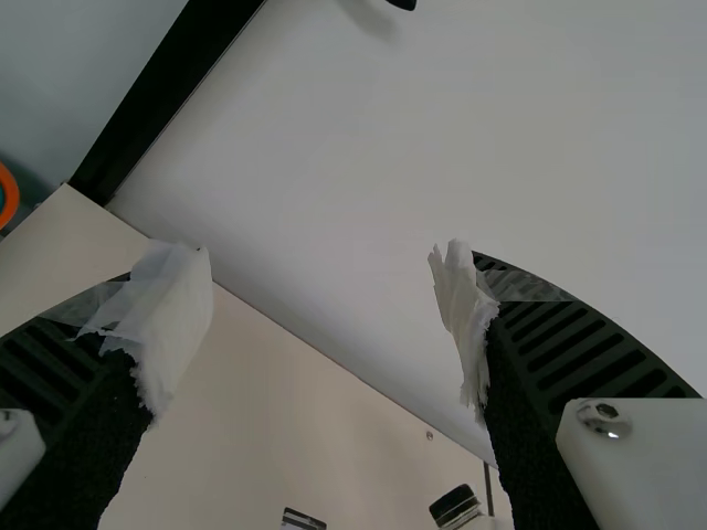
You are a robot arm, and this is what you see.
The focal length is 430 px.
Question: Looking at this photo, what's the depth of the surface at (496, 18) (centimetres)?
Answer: 34.9 centimetres

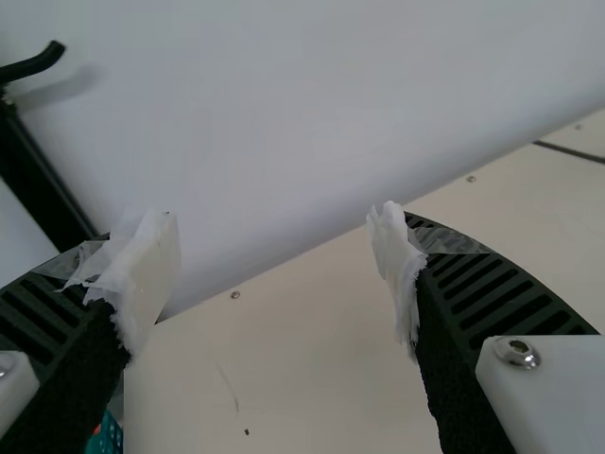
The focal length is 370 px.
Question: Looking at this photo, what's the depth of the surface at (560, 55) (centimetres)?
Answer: 62.9 centimetres

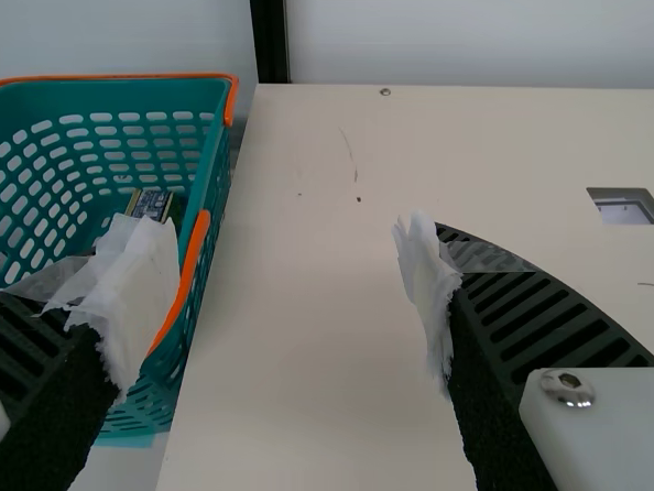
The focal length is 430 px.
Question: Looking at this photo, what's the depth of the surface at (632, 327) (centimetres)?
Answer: 34.2 centimetres

